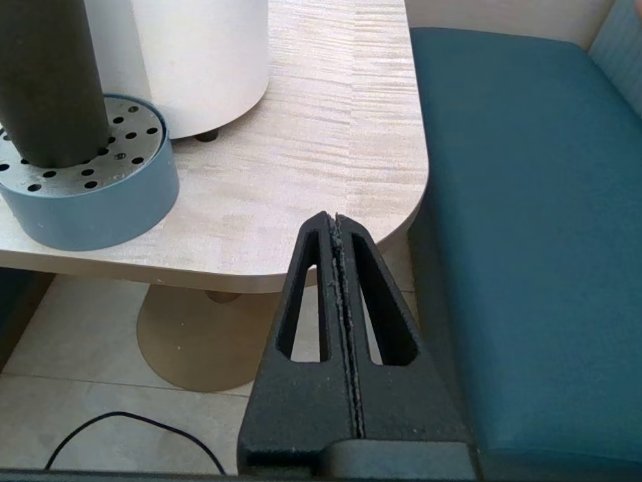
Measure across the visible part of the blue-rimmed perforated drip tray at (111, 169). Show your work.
Real size ≈ 11.1 cm
Opposite edges: (7, 205), (172, 149)
Size in the image = √((172 - 7)² + (205 - 149)²) = 174 px
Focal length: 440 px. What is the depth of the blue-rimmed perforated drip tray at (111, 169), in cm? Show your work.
Depth = focal length · real size / size in the image = 440 · 11.1 / 174 = 28.1 cm
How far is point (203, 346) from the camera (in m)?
1.052
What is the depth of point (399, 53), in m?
0.506
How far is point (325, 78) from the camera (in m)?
0.463
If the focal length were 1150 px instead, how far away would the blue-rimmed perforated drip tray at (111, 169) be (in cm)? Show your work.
Depth = focal length · real size / size in the image = 1150 · 11.1 / 174 = 73.4 cm
